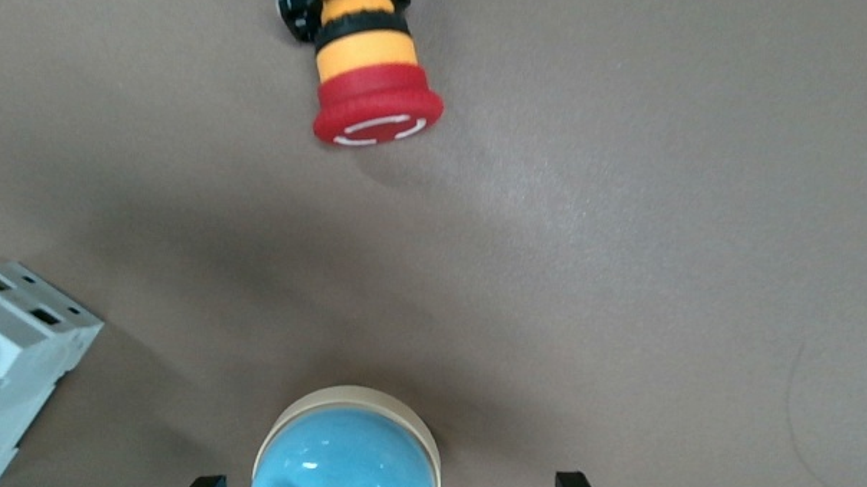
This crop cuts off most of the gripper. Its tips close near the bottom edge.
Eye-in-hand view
- Is the red-capped push button within a radius of 2.3 inches around the gripper fingertips? Yes or no?
- No
